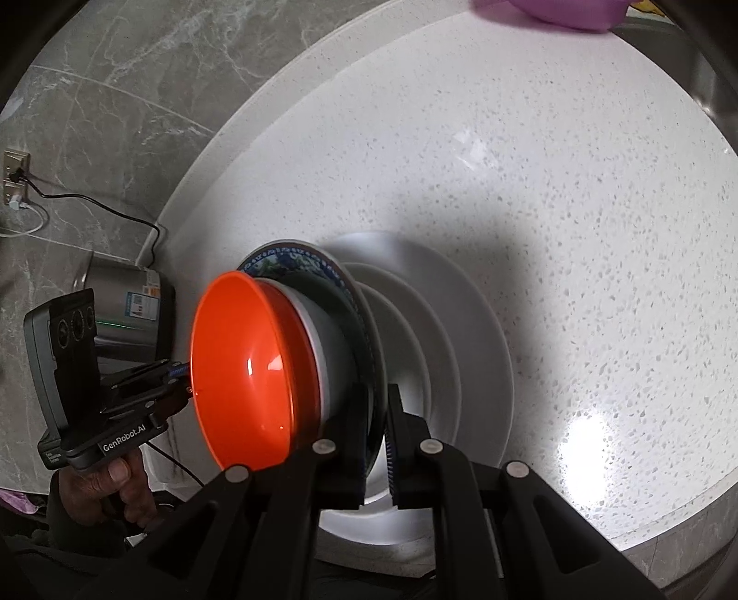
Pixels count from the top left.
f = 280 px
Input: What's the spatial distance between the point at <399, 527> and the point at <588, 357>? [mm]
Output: approx. 148 mm
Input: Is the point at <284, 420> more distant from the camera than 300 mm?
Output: no
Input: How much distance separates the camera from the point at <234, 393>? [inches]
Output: approx. 6.3 in
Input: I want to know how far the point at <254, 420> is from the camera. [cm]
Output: approx. 15.7 cm
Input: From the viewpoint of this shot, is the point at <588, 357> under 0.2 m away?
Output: yes
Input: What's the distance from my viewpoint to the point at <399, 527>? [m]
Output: approx. 0.139 m
